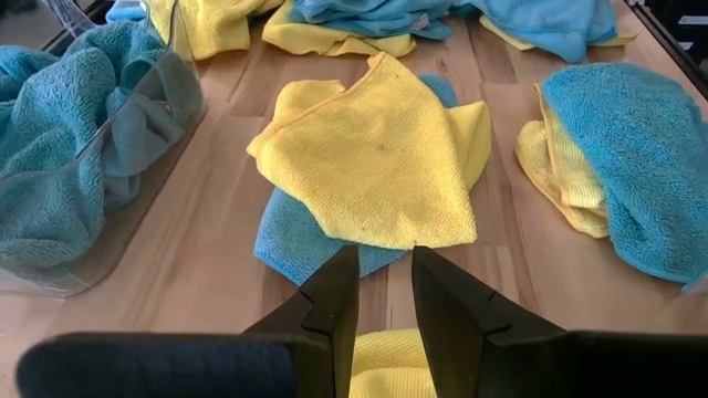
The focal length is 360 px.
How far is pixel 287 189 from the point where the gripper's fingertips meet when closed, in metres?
0.133

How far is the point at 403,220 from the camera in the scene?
229 mm

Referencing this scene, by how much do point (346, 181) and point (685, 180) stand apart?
228 millimetres

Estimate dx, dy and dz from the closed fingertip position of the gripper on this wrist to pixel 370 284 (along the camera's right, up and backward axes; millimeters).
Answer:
(-1, -37, -137)

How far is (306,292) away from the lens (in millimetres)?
75

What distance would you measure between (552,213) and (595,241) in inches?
1.37

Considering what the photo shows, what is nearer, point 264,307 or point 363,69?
point 264,307

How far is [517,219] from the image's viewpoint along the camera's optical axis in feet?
0.904

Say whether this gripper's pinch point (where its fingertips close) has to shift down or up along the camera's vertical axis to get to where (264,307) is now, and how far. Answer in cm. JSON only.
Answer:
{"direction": "down", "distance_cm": 5.1}

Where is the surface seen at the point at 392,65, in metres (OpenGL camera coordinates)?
(0.034, 0.130, -0.341)

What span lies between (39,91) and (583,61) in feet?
1.681

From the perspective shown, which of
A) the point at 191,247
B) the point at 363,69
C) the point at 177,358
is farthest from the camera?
the point at 363,69

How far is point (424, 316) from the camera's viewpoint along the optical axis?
0.302ft

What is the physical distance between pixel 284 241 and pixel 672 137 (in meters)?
0.287

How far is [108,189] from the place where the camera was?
0.258 metres

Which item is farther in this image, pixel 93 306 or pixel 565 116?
pixel 565 116

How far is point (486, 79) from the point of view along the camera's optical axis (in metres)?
0.390

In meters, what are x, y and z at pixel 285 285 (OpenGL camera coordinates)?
(-0.049, -0.057, -0.248)

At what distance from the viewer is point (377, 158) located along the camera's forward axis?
263 mm

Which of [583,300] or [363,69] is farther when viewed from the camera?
[363,69]

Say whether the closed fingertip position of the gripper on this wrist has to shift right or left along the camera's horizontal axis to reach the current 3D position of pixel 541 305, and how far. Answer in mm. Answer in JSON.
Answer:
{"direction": "right", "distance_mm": 111}

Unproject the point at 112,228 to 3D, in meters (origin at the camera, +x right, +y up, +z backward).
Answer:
(-0.192, -0.020, -0.279)

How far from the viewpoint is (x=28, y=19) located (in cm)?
238.0

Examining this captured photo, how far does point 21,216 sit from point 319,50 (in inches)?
12.71

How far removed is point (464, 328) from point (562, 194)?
9.68 inches

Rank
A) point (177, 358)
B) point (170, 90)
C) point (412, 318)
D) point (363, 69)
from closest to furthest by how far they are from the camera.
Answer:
point (177, 358)
point (412, 318)
point (170, 90)
point (363, 69)

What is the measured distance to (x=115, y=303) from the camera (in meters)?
0.243
